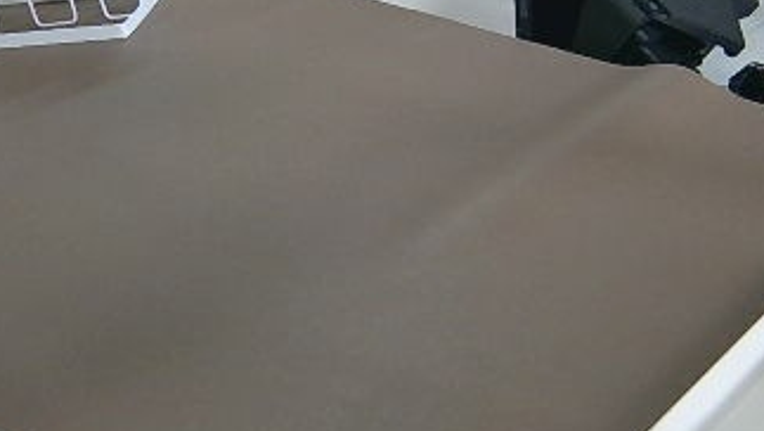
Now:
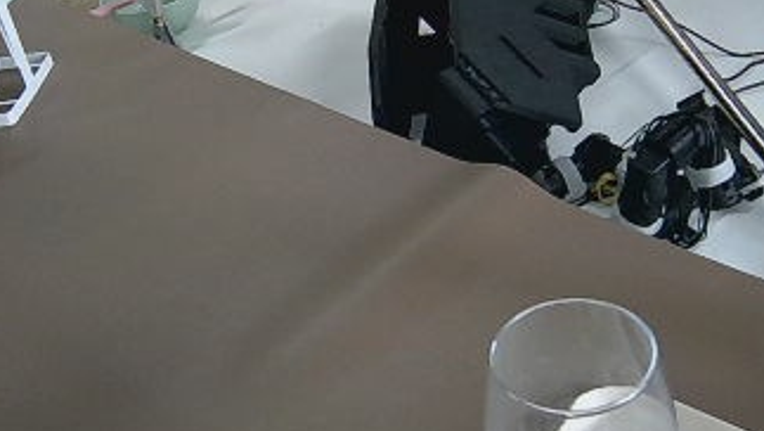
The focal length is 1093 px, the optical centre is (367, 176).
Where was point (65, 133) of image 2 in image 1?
[183, 43]
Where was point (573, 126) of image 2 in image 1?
[734, 49]
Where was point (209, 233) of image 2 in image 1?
[348, 123]
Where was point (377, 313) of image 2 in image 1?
[548, 191]
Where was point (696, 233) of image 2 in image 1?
out of view
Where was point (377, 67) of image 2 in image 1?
out of view
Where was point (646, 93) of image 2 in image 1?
out of view
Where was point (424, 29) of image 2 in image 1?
out of view
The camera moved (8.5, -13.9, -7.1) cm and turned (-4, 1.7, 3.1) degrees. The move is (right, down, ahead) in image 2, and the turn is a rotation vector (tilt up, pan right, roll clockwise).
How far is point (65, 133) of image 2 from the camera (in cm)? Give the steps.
In image 1: (183, 43)
Lens distortion: small
Without the rotation = (183, 43) rotated by (4, -1.7, -3.1) degrees = (138, -25)
Disparity in y = -25 − 133 = -158 px
Pixels from centre = -25 − 176 = -201 px
Depth = (focal length × move down − pixels from centre × move ahead) ÷ disparity = (1093 × (-13.9) − (-201) × (-7.1)) ÷ (-158) = (-15192.7 − 1427.1) ÷ (-158) = -16619.8 ÷ (-158) = 105.2 cm
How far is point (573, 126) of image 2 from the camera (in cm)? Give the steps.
In image 1: (734, 49)
Lens distortion: small
Without the rotation = (734, 49) rotated by (4, -1.7, -3.1) degrees = (693, -46)
Disparity in y = -46 − 126 = -172 px
Pixels from centre = -46 − 176 = -222 px
Depth = (focal length × move down − pixels from centre × move ahead) ÷ disparity = (1093 × (-13.9) − (-222) × (-7.1)) ÷ (-172) = (-15192.7 − 1576.2) ÷ (-172) = -16768.9 ÷ (-172) = 97.5 cm
